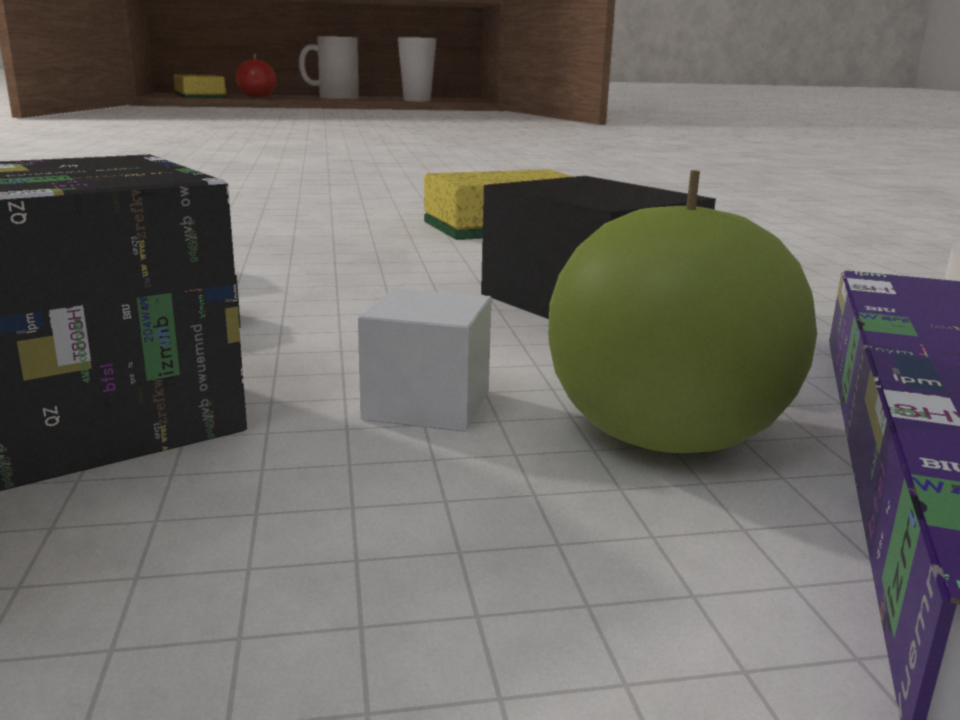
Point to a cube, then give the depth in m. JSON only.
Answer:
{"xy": [424, 358], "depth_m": 0.242}

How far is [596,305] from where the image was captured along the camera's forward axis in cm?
21.1

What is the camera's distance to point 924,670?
0.132 metres

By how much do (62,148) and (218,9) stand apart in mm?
875

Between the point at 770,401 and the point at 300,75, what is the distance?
5.390ft

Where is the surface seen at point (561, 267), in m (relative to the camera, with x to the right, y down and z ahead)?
(0.033, -0.038, 0.341)

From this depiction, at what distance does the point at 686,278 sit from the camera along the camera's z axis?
0.202 metres

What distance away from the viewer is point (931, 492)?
15.8 cm

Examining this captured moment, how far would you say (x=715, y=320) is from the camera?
200 mm

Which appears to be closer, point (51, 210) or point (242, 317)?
point (51, 210)

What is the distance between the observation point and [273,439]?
9.42 inches

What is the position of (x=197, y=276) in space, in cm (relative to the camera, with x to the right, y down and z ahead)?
(-7.5, -2.2, 22.1)

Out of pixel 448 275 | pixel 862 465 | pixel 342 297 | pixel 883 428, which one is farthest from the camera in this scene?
pixel 448 275

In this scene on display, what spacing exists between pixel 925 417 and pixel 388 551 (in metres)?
0.126

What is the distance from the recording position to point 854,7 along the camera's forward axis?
362.4 cm

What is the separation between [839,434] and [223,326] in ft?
0.600

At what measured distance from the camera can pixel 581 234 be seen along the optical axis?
32.9cm

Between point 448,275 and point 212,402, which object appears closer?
point 212,402
